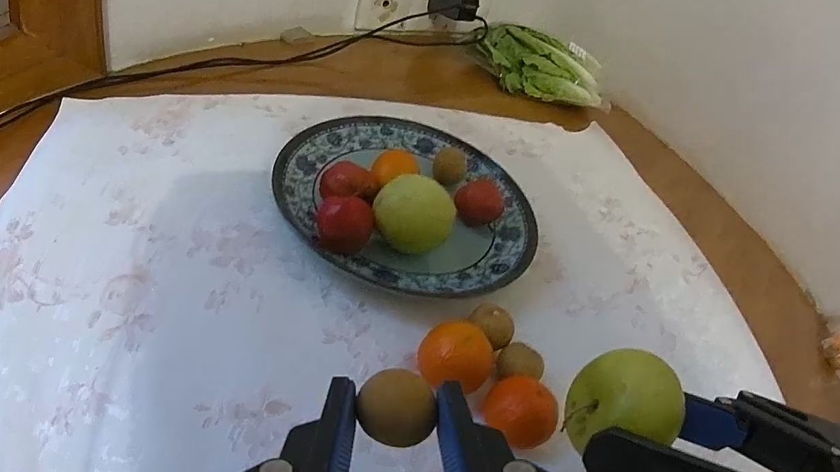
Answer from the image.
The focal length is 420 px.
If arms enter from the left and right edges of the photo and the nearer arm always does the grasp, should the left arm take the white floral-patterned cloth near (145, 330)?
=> yes
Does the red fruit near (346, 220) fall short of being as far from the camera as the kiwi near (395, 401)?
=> no
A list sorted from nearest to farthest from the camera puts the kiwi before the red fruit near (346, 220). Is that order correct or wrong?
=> correct
